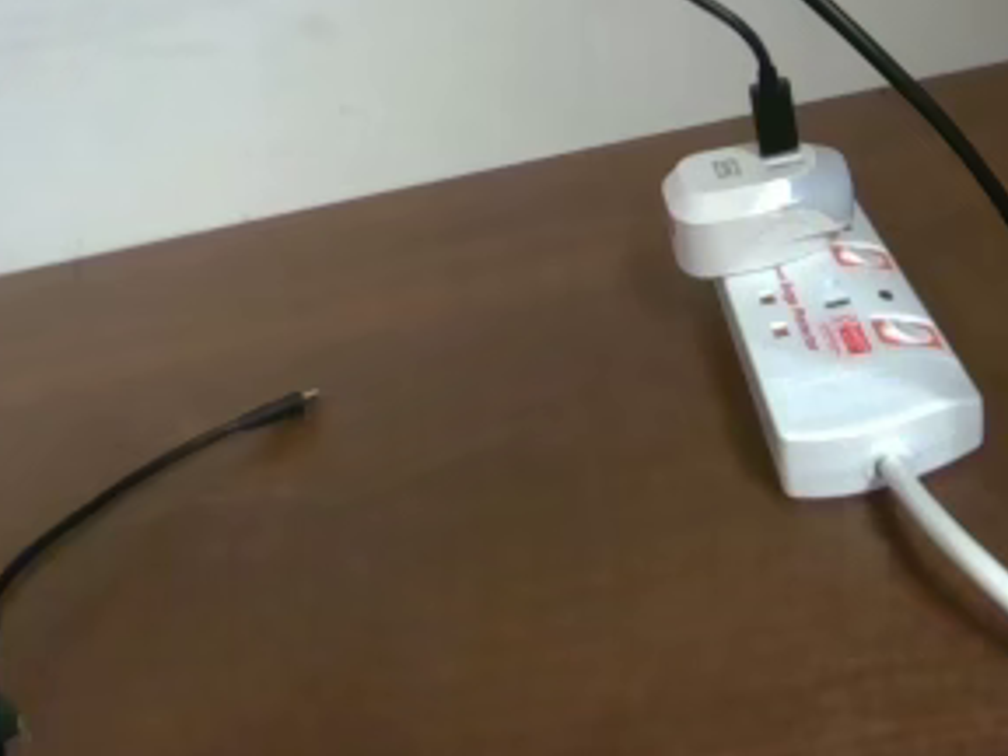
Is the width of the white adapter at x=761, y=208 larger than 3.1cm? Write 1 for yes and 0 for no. 1
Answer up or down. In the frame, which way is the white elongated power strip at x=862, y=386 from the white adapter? down
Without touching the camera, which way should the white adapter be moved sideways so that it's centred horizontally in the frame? left
